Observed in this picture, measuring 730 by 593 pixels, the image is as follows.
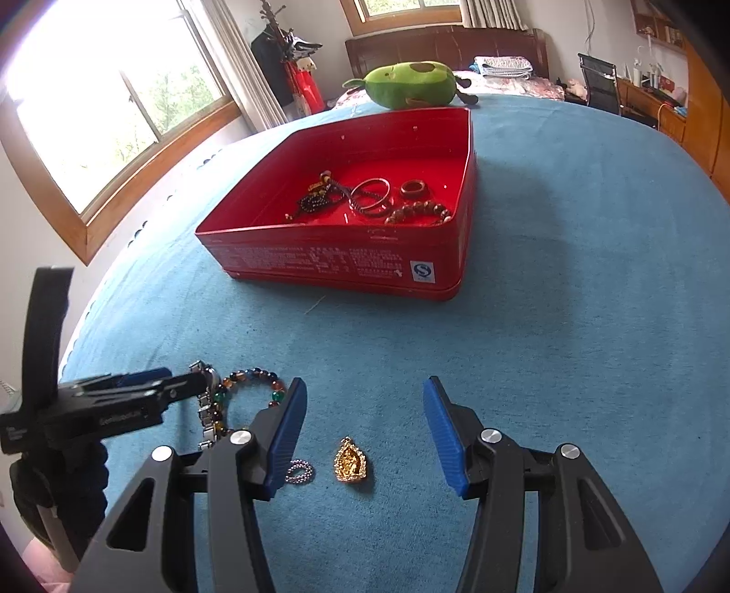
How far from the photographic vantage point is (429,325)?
7.40 inches

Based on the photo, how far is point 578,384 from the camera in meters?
0.133

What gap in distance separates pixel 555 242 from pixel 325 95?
2811 mm

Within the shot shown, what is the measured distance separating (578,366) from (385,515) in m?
0.149

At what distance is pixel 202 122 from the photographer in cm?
127.9

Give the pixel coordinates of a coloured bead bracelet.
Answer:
(249,387)

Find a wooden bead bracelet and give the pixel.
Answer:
(417, 212)

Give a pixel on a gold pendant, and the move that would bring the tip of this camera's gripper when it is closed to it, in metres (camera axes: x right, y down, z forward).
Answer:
[351, 464], offset (-0.009, 0.053, 0.018)

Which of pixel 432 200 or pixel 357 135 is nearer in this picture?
pixel 432 200

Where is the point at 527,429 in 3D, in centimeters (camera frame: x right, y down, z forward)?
(9.4, 6.8, 13.1)

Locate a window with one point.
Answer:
[114,114]

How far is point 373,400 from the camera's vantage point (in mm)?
170

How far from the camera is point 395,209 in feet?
0.881

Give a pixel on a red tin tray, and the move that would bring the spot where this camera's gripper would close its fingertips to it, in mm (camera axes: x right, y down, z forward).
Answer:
(347, 268), offset (-14, -67, 70)

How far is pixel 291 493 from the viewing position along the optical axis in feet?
0.486

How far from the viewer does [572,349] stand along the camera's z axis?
0.477 ft

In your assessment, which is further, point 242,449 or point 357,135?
point 357,135

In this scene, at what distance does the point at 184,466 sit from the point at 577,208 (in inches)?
13.21

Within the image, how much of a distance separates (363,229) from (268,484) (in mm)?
140

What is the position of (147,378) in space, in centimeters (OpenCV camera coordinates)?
(-19.6, 6.0, 19.2)

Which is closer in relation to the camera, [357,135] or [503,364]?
[503,364]

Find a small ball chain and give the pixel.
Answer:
[300,471]

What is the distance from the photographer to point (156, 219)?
550mm
